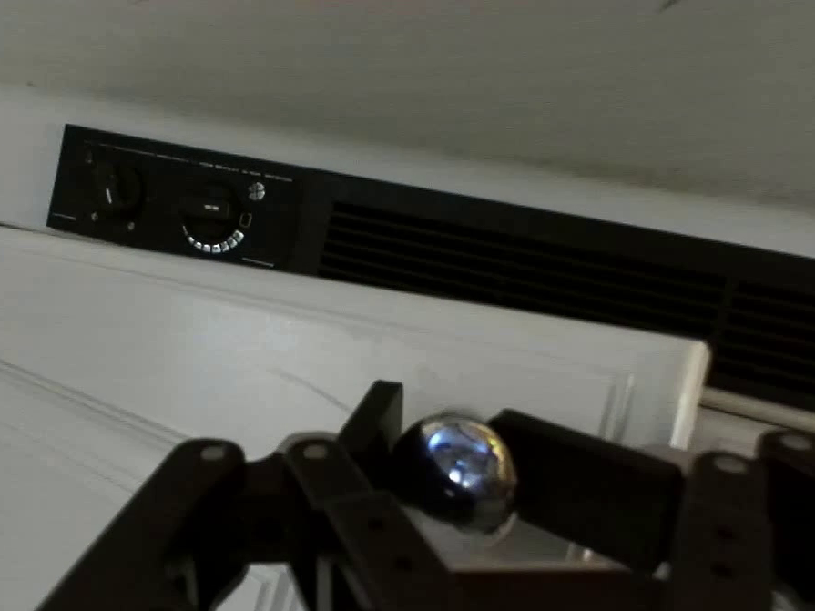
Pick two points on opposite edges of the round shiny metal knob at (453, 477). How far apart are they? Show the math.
Physical size ≈ 2.3 cm
Endpoints: (436, 517), (479, 421)
Size in the image = √((479 − 436)² + (517 − 421)²) = 105 px
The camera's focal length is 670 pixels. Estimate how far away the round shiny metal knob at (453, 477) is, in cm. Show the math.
Depth = focal length × physical size ÷ size in the image = 670 × 2.3 ÷ 105 = 14.7 cm
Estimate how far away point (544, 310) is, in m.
0.255
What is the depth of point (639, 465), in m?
0.116
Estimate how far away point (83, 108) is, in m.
0.325
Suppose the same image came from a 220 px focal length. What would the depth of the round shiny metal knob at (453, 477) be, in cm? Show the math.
Depth = focal length × physical size ÷ size in the image = 220 × 2.3 ÷ 105 = 4.8 cm
